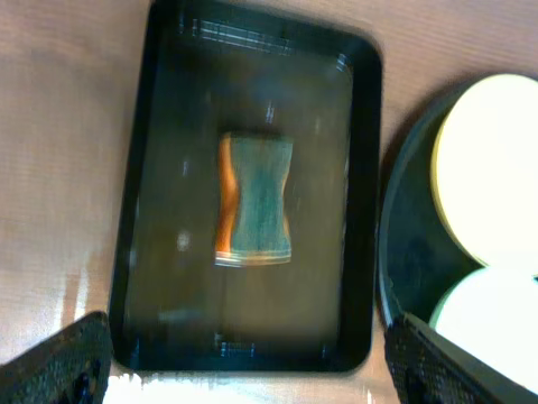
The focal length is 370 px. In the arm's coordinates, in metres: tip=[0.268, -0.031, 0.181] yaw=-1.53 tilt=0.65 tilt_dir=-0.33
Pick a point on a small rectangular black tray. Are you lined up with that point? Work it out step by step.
Small rectangular black tray: at (252, 71)
Where the gripper would land, going straight down: (181, 281)
Error right in the image ≈ 0.052 m
Error up in the image ≈ 0.173 m
Image right, in the arm's axes = (cos(yaw), sin(yaw)) = (cos(-1.53), sin(-1.53)) = (0.041, -0.999)
Image up, in the arm's axes = (-sin(yaw), cos(yaw)) = (0.999, 0.041)
Move = error right × image right + error up × image up = 0.052 × (0.041, -0.999) + 0.173 × (0.999, 0.041) = (0.175, -0.045) m
Goal = tip + move = (0.268, -0.031) + (0.175, -0.045) = (0.443, -0.076) m
Distance to move = √(0.175² + (-0.045)²) = 0.181 m
Lined up (within 0.02 m)? 0.181 ≥ 0.02, so no
